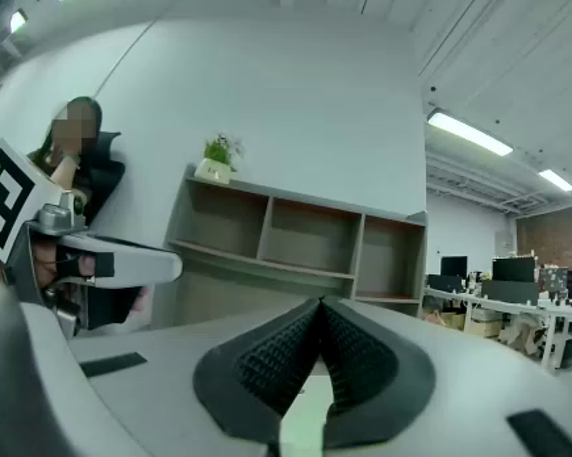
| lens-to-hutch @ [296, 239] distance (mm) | 752 |
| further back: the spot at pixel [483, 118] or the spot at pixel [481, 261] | spot at pixel [481, 261] |
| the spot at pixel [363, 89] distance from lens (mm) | 842 |
